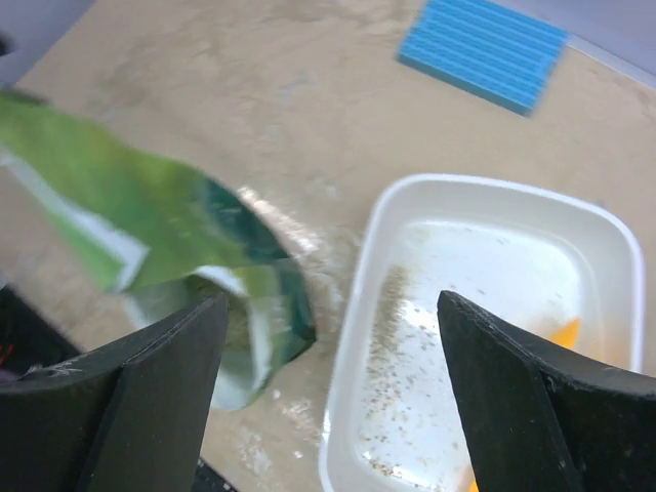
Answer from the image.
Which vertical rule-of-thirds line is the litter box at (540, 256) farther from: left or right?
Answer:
left
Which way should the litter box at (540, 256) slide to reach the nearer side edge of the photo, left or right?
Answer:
right
